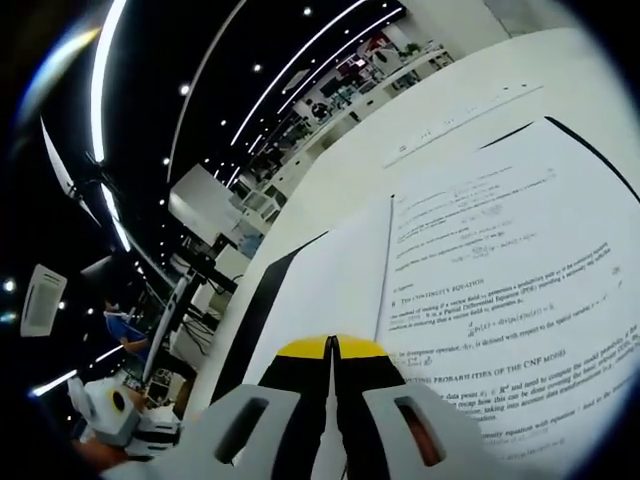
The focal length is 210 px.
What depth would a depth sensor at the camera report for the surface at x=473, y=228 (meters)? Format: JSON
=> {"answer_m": 0.107}
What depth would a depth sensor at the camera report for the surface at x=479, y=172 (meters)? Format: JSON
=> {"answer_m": 0.126}
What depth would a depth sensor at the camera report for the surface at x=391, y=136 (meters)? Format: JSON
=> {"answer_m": 0.360}
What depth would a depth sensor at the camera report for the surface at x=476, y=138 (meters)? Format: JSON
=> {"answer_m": 0.161}
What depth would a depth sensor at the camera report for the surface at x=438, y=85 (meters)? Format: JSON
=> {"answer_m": 0.375}
